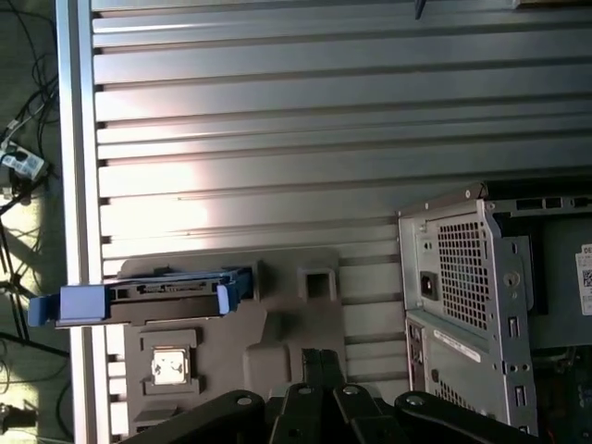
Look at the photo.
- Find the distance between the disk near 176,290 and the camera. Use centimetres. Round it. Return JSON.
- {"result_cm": 22}
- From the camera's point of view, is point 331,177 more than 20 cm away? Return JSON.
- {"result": true}
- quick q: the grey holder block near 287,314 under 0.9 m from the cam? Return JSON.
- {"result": true}
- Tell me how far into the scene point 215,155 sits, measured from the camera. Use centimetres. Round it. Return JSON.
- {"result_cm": 38}
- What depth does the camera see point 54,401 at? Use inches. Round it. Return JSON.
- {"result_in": 46}
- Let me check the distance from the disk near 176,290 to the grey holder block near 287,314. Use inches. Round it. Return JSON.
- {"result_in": 7}
